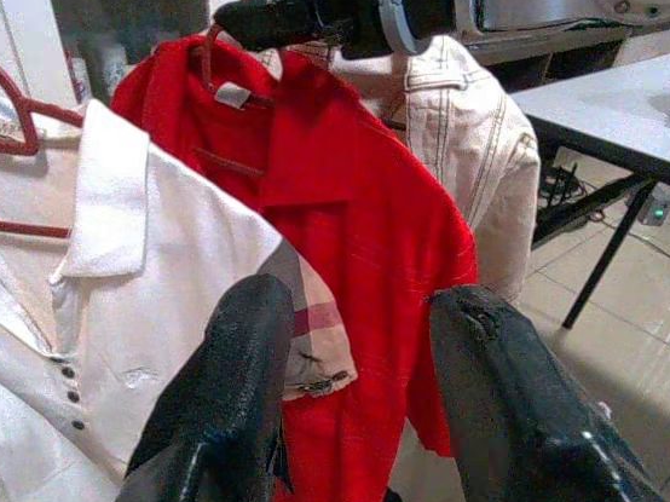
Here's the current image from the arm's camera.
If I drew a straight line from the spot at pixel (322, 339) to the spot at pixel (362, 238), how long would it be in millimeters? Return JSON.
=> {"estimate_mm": 74}
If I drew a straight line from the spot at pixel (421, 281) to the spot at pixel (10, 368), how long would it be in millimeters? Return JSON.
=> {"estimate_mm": 288}
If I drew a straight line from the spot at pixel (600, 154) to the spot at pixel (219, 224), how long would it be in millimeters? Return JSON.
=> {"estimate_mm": 503}
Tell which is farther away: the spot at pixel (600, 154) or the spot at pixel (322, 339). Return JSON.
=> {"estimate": "spot at pixel (600, 154)"}
